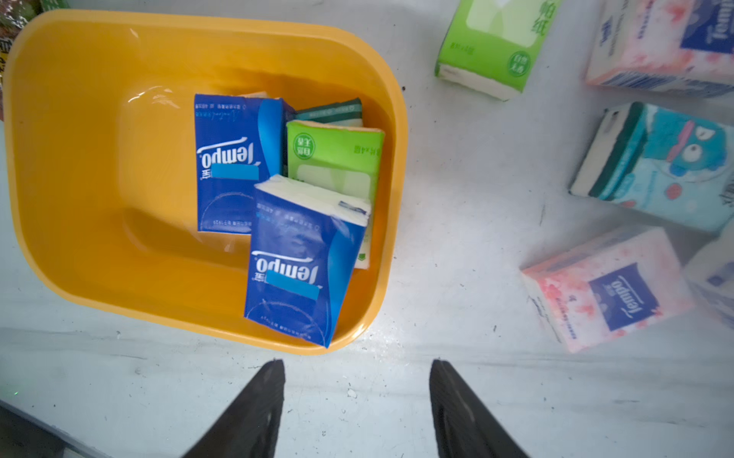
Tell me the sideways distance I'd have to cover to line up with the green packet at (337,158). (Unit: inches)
Left by 0.5 inches

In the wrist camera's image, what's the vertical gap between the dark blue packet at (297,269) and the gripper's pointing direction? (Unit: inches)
Up by 0.6 inches

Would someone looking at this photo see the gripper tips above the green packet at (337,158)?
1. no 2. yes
1

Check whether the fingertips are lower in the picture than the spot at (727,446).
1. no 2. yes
1

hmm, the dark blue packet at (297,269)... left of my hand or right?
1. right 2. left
2

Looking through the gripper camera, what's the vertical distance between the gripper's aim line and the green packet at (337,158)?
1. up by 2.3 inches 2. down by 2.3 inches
1

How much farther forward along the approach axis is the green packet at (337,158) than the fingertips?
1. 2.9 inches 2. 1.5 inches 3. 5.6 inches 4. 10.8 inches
1

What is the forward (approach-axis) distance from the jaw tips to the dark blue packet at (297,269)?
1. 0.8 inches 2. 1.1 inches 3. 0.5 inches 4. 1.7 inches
4

